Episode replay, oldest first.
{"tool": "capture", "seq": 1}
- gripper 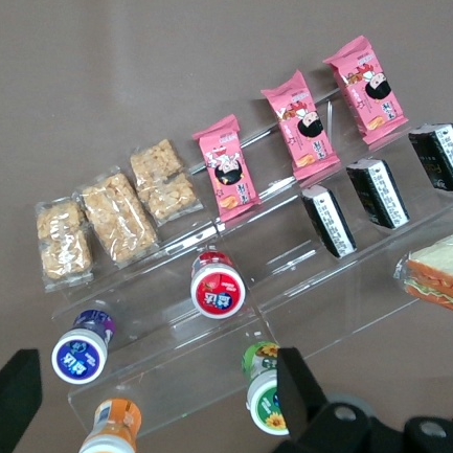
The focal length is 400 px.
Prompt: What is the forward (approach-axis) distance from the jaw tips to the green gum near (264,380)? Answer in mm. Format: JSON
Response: {"answer_mm": 194}

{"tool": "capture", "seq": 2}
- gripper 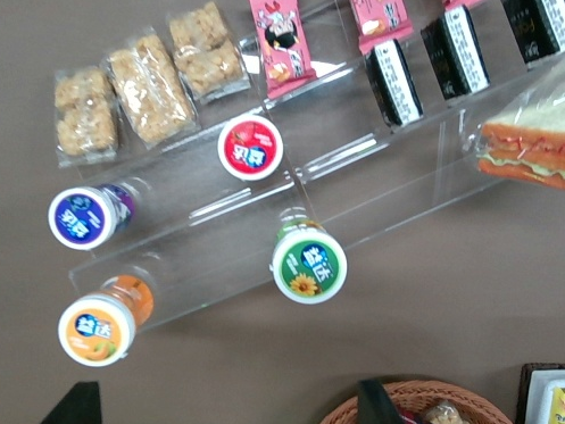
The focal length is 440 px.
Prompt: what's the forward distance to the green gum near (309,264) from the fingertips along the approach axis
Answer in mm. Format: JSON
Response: {"answer_mm": 170}

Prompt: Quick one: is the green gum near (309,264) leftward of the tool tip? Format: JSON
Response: {"answer": false}

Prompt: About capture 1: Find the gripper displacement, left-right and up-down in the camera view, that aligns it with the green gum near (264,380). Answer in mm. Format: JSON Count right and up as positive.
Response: {"right_mm": 78, "up_mm": -123}

